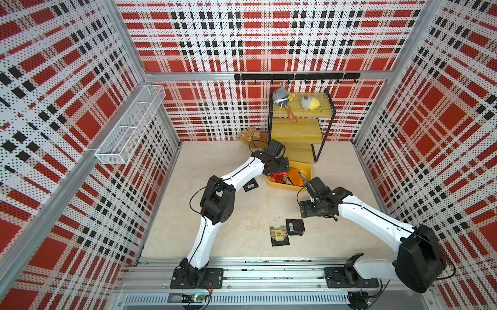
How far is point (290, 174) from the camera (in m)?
1.009
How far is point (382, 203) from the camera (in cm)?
101.6
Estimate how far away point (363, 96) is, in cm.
102.9
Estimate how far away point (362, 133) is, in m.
1.182
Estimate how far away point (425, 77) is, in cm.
76.7
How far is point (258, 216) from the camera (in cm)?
92.1
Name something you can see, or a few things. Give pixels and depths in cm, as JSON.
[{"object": "yellow white plush toy", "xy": [308, 102], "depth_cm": 86.6}, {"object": "grey plush toy", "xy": [280, 96], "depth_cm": 87.0}, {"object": "red orange small tool", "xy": [293, 119], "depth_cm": 86.2}, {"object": "black folded tea bag", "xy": [295, 226], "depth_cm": 88.2}]
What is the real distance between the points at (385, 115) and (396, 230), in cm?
76.8
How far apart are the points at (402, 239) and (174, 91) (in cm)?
110.6
